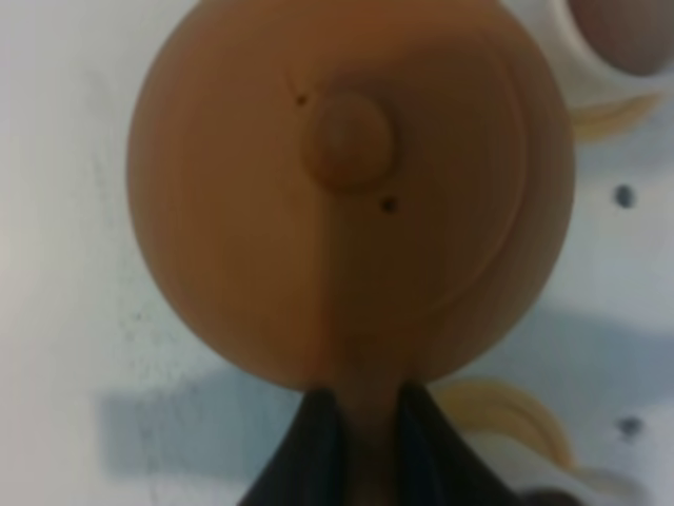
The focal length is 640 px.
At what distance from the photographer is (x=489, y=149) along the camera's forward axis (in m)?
0.14

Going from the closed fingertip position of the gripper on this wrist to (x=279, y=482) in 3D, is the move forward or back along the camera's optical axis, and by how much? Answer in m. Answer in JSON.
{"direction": "back", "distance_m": 0.035}

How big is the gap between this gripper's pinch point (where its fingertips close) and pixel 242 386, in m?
0.06

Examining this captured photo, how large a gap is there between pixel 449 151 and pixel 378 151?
16 millimetres

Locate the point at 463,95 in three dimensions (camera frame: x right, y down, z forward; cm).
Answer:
(2.7, -3.5, 14.2)

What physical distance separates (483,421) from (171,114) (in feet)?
0.42

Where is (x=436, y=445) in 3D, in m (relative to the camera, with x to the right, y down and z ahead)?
(0.014, 0.027, 0.093)

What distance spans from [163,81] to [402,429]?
0.09 meters

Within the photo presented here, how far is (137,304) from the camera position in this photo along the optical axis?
167 millimetres

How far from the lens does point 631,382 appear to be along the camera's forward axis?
21.0cm

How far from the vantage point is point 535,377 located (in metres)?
0.20

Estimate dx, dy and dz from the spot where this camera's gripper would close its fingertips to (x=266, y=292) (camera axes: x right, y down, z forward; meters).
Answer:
(-0.018, -0.022, 0.015)

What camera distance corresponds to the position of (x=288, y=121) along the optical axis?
0.450ft

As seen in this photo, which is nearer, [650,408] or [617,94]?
[617,94]

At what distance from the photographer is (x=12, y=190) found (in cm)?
15.6

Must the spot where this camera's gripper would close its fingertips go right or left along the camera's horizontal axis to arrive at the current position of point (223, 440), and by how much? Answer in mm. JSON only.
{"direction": "left", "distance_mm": 34}

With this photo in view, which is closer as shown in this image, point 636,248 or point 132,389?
point 132,389

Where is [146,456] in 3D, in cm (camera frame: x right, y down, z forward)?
(-5.1, 5.4, 17.2)

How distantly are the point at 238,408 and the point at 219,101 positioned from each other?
0.09 meters

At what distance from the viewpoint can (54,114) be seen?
156mm

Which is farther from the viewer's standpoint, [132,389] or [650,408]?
[650,408]

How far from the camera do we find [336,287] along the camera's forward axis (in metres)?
0.14

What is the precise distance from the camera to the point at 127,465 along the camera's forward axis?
0.561 ft

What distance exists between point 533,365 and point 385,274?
0.09m

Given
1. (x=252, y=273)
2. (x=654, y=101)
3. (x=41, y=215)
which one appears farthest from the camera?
(x=654, y=101)

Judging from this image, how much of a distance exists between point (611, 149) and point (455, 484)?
14.5cm

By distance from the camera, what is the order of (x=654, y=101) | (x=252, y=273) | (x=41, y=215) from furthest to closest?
(x=654, y=101)
(x=41, y=215)
(x=252, y=273)
